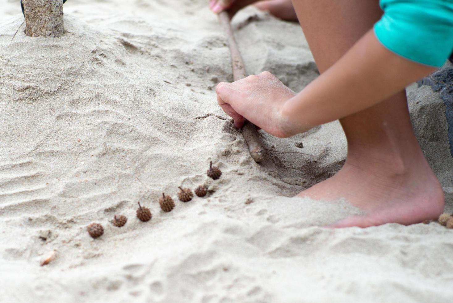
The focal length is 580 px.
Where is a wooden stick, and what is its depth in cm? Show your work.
Location: (240, 74)
Edges: (224, 10), (259, 162)
Size in the image = sqrt((259 - 224)^2 + (162 - 10)^2) = 156 px
Actual size ≈ 22.0 cm
Depth = focal length * actual size / size in the image = 580 * 22.0 / 156 = 81.8 cm
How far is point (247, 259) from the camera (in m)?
0.510
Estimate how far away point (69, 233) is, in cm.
56.5
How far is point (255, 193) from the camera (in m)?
0.599
